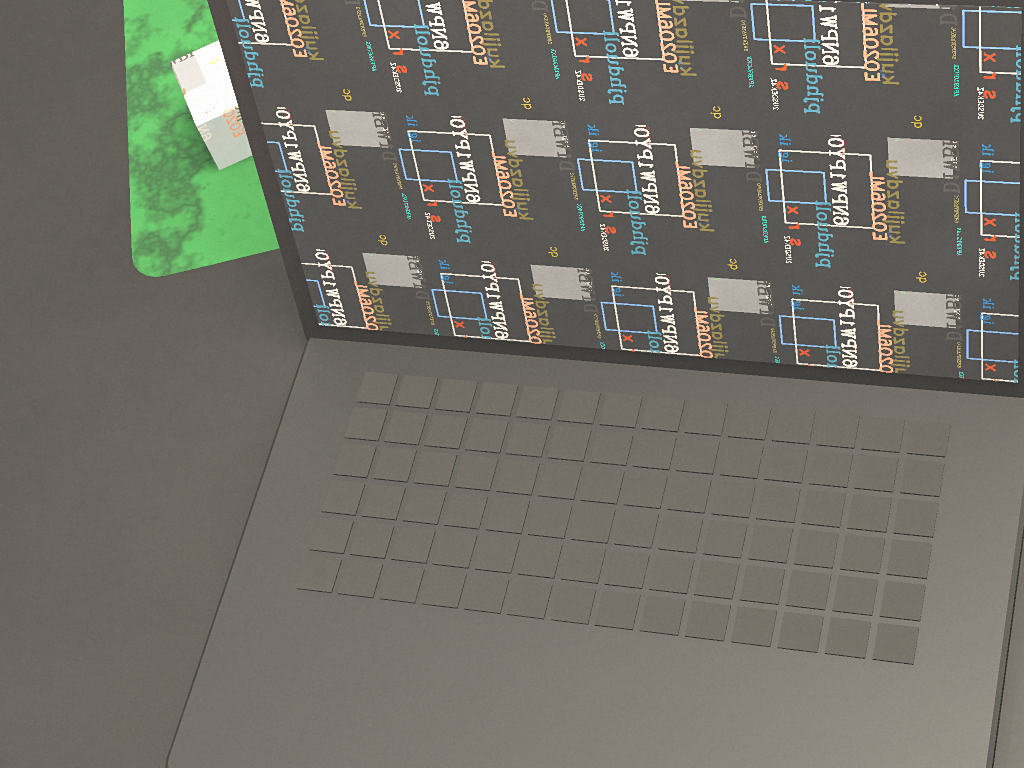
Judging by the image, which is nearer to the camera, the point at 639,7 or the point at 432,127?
the point at 639,7

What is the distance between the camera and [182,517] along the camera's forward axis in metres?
0.98

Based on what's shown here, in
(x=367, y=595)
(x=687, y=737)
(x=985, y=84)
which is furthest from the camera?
(x=367, y=595)

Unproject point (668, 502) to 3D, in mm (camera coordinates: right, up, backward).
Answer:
(66, -50, -911)

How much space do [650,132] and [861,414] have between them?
0.513ft

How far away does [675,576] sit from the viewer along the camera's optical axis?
891 millimetres

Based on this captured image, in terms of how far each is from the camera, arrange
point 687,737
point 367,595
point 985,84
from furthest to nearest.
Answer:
point 367,595, point 687,737, point 985,84

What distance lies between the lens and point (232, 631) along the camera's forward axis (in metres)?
0.92

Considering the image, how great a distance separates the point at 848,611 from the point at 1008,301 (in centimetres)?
14.0

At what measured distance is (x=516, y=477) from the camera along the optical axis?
934mm

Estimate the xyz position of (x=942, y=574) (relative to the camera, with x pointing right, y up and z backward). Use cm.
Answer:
(17.3, -7.6, -86.6)

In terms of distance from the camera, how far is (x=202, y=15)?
1.15m

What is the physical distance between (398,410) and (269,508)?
72 millimetres

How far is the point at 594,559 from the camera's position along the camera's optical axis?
2.964ft

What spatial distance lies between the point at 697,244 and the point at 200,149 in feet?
1.04

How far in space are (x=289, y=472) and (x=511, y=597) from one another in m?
0.13

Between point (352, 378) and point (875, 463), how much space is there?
0.24 m

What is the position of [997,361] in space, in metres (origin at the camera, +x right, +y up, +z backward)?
(0.200, 0.009, -0.891)

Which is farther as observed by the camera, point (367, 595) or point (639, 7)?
point (367, 595)

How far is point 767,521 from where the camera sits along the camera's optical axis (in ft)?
2.94

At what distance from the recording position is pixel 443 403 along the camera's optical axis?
37.91 inches

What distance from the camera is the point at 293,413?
97.9 cm

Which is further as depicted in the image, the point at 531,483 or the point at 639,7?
the point at 531,483
